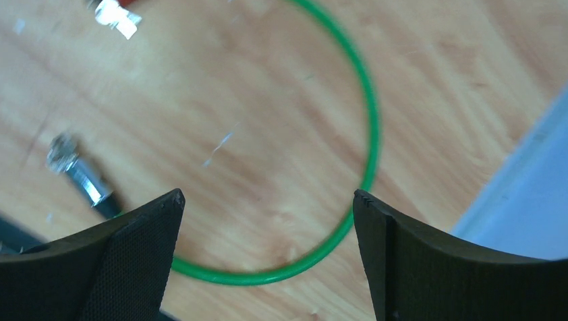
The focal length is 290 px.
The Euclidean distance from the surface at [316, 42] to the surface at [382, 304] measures 259 mm.
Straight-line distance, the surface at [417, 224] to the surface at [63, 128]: 290 mm.
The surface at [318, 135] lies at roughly 312 mm from the camera.
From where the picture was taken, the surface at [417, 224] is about 99 mm away.
